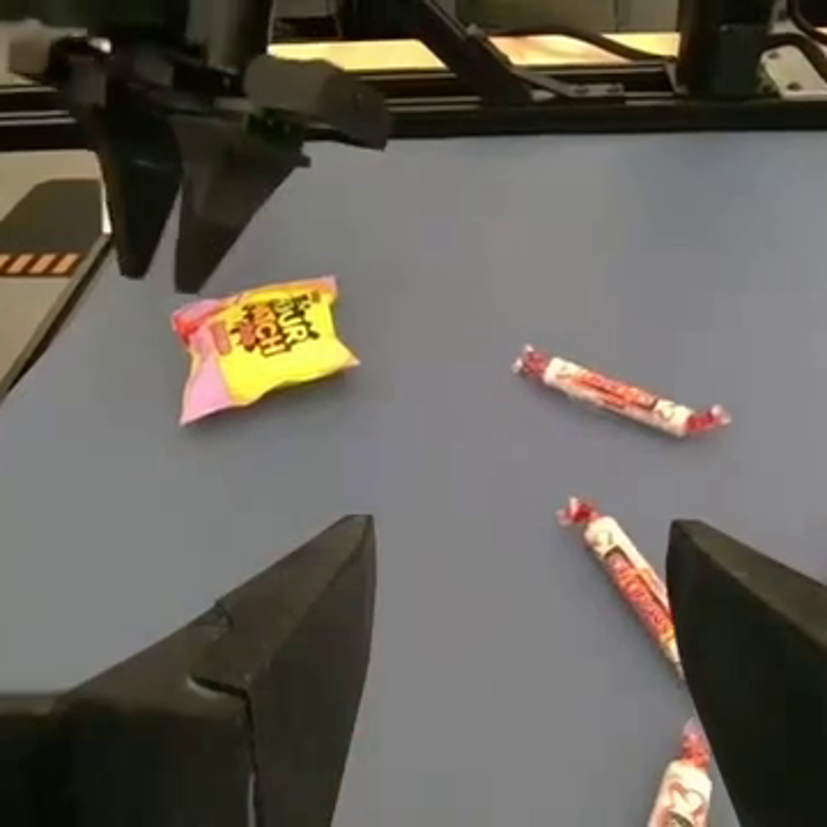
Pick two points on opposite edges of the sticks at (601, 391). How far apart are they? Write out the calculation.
Physical size ≈ 8.7 cm
Edge pixels: (516, 365), (715, 428)
Size in pixels = √((715 − 516)² + (428 − 365)²) = 209 px
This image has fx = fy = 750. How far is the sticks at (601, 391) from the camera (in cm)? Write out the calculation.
Depth = focal length × physical size ÷ size in pixels = 750 × 8.7 ÷ 209 = 31.2 cm
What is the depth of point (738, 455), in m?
0.286
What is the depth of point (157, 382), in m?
0.332
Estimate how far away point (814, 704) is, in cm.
7.1
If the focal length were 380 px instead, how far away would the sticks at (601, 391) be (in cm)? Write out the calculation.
Depth = focal length × physical size ÷ size in pixels = 380 × 8.7 ÷ 209 = 15.8 cm
